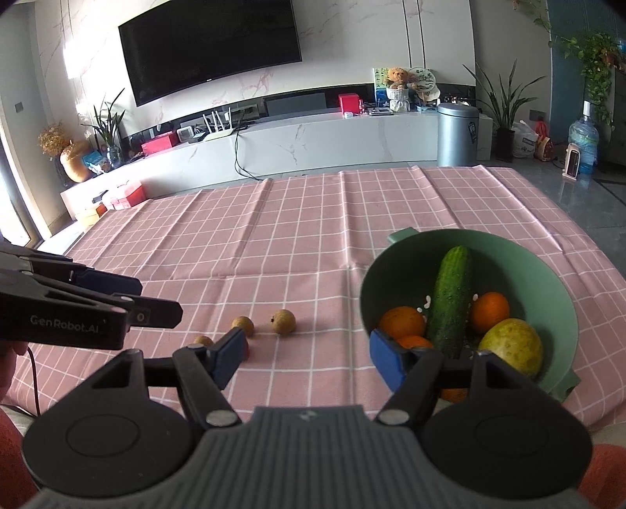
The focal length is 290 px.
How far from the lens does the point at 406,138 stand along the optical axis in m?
1.614

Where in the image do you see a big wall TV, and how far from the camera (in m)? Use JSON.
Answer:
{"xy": [211, 43], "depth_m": 1.379}

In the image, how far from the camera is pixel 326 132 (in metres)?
1.629

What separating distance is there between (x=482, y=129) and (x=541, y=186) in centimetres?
51.7

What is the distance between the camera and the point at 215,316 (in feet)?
1.131

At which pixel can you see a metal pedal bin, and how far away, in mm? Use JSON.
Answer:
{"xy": [457, 135], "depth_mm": 1344}

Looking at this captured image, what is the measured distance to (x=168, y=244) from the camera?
50.6 cm

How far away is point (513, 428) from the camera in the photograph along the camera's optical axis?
4.5 centimetres

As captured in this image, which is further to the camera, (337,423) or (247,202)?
(247,202)

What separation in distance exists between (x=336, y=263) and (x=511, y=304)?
0.746 ft

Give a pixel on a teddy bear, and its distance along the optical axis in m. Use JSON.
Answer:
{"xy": [398, 78], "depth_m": 1.509}

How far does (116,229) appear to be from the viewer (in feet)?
2.036

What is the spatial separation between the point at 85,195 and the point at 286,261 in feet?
7.942

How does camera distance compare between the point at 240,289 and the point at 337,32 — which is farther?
the point at 337,32

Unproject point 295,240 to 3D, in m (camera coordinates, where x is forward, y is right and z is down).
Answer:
(0.447, -0.021, -0.036)

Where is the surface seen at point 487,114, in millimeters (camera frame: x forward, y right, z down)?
(1584, 1256, -1052)

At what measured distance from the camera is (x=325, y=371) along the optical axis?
0.267 metres

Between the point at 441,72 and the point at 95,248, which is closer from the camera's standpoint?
the point at 95,248

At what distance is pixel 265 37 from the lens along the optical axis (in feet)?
4.491

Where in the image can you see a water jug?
(584,141)

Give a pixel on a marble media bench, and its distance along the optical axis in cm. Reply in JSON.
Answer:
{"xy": [313, 141], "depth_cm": 166.6}

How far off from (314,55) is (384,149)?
0.766 meters
